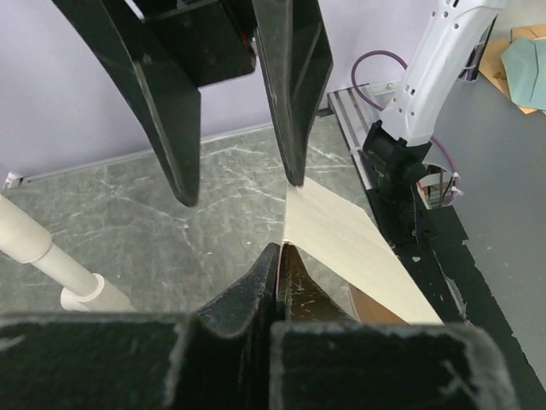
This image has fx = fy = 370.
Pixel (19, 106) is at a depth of 71.5 centimetres.
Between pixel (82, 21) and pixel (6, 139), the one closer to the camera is pixel (82, 21).
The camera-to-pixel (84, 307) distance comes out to 42.0 centimetres.
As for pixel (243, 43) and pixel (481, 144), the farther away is pixel (481, 144).
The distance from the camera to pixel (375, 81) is 79.3 centimetres.
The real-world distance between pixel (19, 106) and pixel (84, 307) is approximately 49.6 centimetres.
